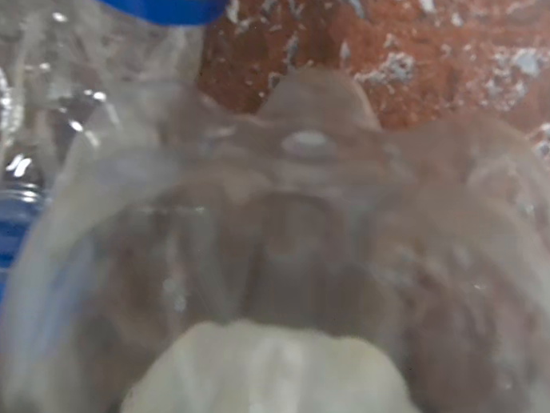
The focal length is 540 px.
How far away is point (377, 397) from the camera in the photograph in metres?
0.065

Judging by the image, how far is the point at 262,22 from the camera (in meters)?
0.098

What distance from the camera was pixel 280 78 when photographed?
100mm

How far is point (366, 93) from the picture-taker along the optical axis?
0.314 feet

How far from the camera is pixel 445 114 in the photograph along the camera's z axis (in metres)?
0.093

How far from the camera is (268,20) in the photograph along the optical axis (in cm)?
9.7
